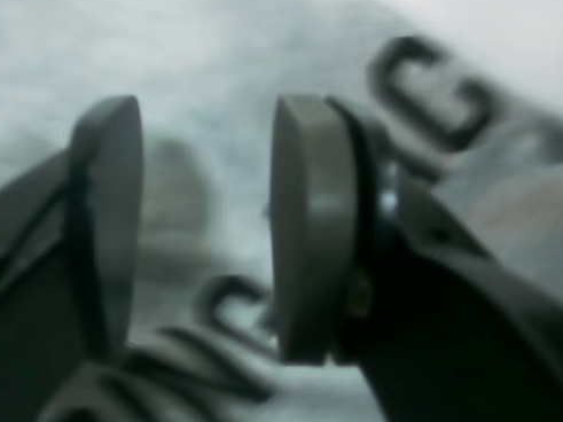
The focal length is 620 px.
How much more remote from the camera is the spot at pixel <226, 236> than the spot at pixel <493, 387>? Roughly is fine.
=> Roughly 4 inches
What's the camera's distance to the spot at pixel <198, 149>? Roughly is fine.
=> Roughly 7 inches
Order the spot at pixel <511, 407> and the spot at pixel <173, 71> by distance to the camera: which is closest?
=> The spot at pixel <511, 407>
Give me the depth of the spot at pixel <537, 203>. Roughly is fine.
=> Roughly 7 inches
